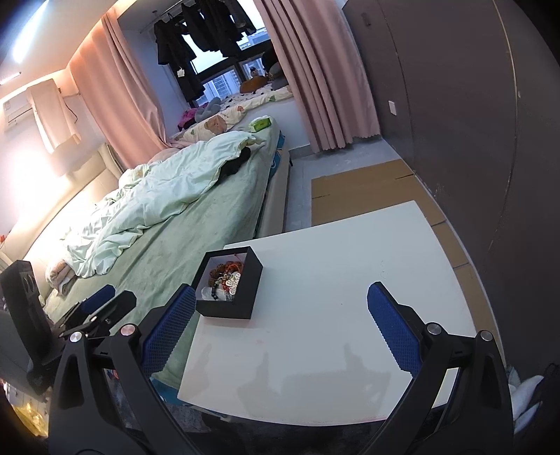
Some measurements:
**Question:** what is distance of point (448, 168) to the camera
**Answer:** approx. 26.8 inches

**Question:** Farther one, point (368, 279) or point (383, 303)?
**Answer:** point (368, 279)

**Question:** I want the one farther from the camera, point (337, 370) or point (277, 289).
**Answer:** point (277, 289)

**Question:** Point (109, 129) is how far from point (368, 279)?
**Answer:** approx. 106.5 inches

**Question:** I'm trying to figure out if point (230, 66) or point (109, 129) is closer to the camera. Which?
**Answer:** point (109, 129)

